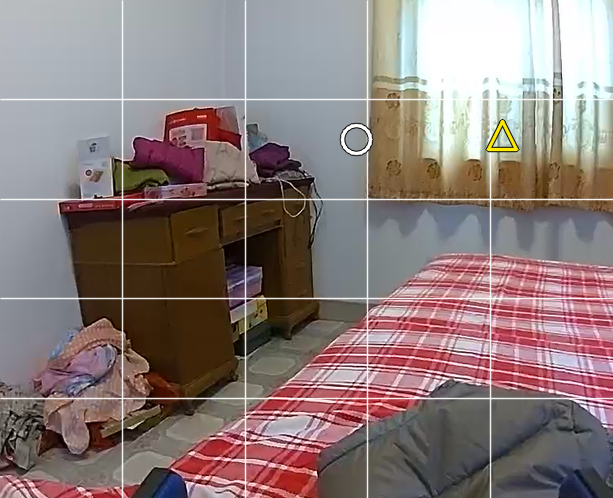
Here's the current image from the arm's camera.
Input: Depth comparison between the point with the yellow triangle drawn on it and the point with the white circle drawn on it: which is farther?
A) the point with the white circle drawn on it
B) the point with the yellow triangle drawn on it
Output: A
